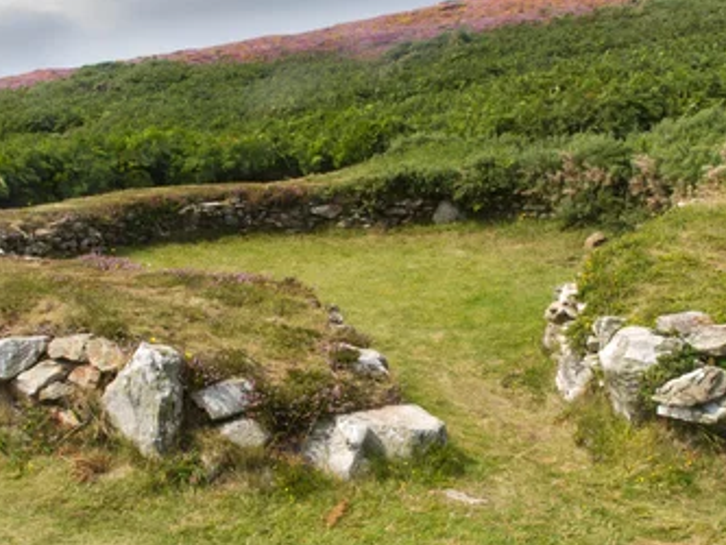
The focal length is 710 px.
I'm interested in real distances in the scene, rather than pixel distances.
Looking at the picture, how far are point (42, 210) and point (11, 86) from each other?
32.4 metres

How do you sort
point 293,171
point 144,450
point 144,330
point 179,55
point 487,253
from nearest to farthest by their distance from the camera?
point 144,450, point 144,330, point 487,253, point 293,171, point 179,55

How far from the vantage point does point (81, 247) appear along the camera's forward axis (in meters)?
13.4

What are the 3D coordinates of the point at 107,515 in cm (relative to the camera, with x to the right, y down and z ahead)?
(-184, 175, 495)

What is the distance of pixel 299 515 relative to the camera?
16.3 ft

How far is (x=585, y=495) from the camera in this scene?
5.32m

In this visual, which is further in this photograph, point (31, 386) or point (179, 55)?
point (179, 55)

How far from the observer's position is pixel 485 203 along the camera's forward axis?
15.0 m

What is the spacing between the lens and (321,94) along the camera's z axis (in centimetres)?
2917

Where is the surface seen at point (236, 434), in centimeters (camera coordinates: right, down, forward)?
(-100, 129, 548)

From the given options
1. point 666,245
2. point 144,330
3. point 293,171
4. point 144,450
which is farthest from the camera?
point 293,171

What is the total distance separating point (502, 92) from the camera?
76.4ft

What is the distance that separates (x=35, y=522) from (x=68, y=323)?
2174 mm

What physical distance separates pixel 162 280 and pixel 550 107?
13344mm

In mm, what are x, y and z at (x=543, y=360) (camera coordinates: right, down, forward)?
(2106, 1037, 8219)

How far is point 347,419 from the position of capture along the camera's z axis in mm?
5746

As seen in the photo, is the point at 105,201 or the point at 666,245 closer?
the point at 666,245

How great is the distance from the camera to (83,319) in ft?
21.5

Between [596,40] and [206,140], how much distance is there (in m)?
18.5

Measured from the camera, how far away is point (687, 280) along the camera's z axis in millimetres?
7270

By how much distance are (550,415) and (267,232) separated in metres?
9.72

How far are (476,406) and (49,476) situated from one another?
4.03m

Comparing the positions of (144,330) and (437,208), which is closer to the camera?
(144,330)
